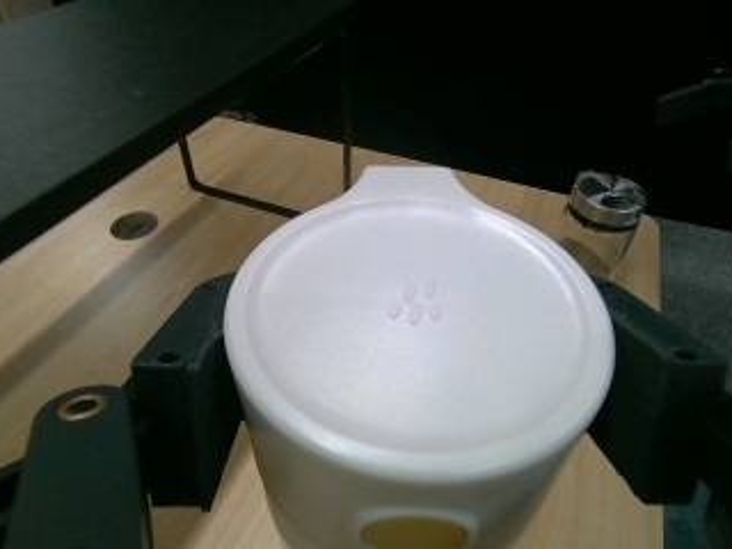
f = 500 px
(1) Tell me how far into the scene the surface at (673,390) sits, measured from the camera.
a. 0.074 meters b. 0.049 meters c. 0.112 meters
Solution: a
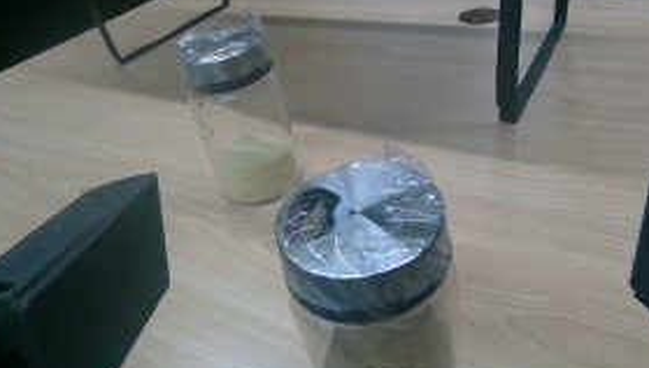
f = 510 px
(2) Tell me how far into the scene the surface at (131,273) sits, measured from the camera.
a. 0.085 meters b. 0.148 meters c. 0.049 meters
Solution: a
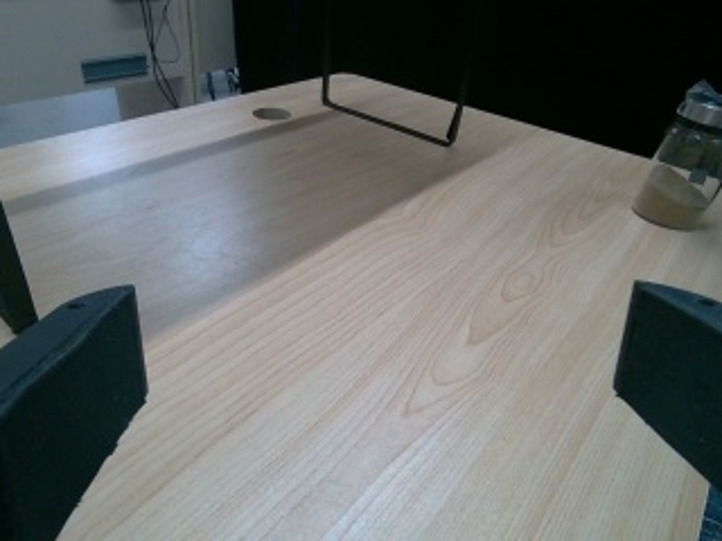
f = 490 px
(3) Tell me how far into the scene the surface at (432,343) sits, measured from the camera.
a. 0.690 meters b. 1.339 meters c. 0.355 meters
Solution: c
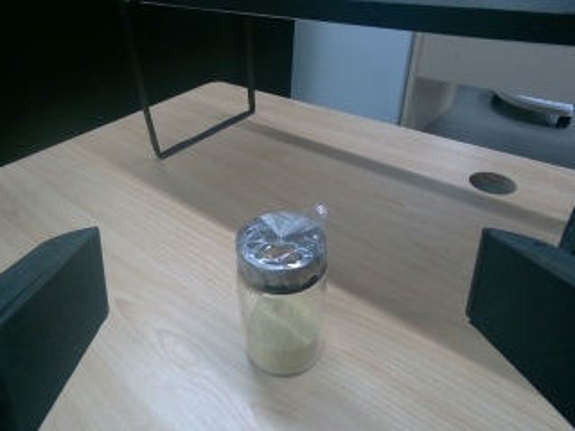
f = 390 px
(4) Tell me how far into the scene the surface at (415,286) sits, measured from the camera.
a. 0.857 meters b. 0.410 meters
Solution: b
